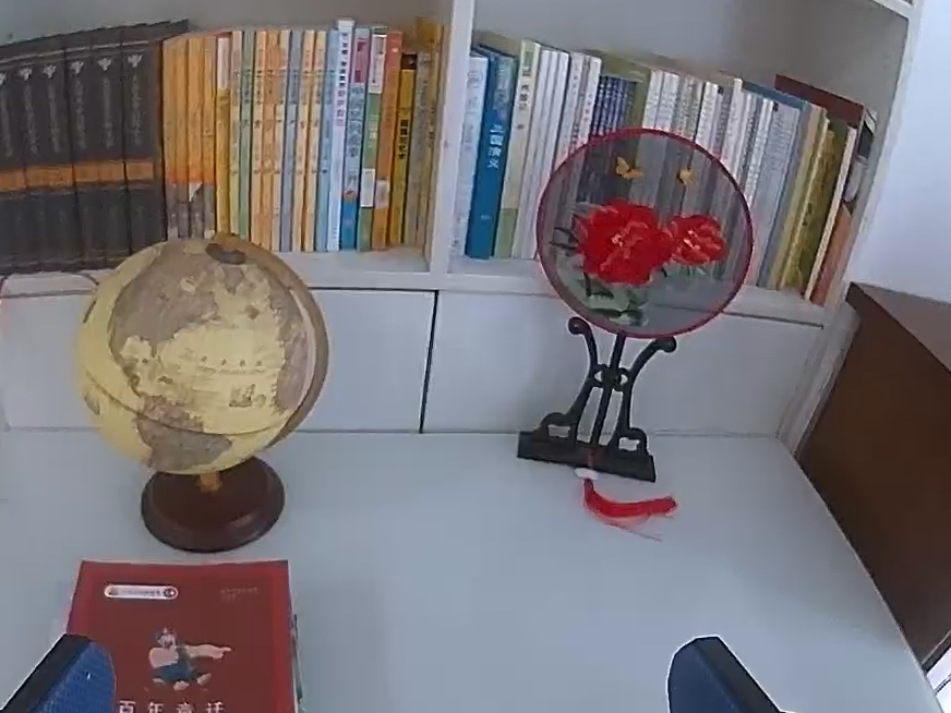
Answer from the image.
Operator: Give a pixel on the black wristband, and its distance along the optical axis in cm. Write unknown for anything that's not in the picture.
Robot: unknown
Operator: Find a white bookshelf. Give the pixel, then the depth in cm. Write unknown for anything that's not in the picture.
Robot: 459,49, 50 cm
